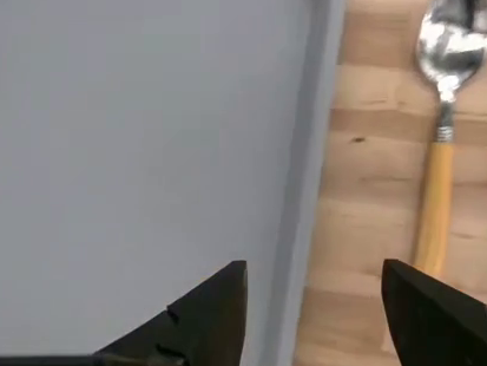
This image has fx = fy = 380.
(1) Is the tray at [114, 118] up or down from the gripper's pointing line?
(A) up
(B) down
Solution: (A) up
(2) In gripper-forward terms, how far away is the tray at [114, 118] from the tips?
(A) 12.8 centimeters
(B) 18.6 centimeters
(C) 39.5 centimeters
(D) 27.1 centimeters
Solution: (B) 18.6 centimeters
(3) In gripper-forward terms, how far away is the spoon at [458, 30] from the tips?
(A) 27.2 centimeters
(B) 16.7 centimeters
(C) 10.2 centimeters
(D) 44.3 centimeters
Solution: (B) 16.7 centimeters
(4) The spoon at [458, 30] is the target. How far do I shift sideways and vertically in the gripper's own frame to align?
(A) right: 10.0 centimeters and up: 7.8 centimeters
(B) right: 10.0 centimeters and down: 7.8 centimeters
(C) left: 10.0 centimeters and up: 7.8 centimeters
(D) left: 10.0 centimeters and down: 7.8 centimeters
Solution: (A) right: 10.0 centimeters and up: 7.8 centimeters
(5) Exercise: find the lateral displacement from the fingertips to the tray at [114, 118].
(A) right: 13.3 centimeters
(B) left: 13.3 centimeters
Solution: (B) left: 13.3 centimeters
